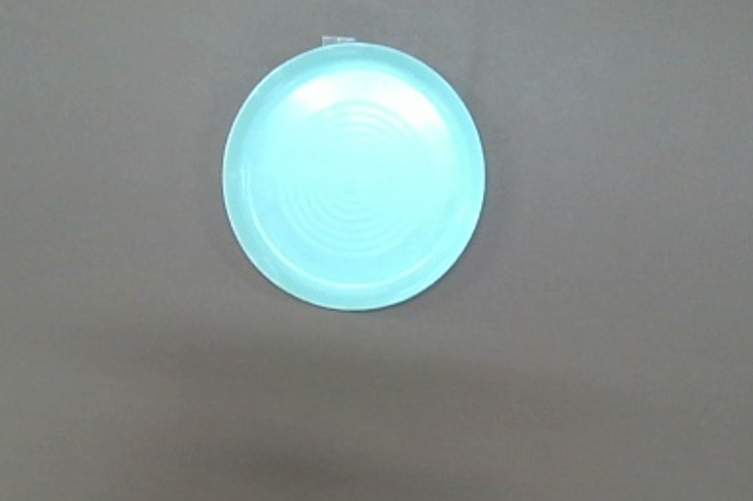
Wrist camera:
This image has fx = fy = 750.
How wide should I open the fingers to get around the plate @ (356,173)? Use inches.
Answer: 7.2 in
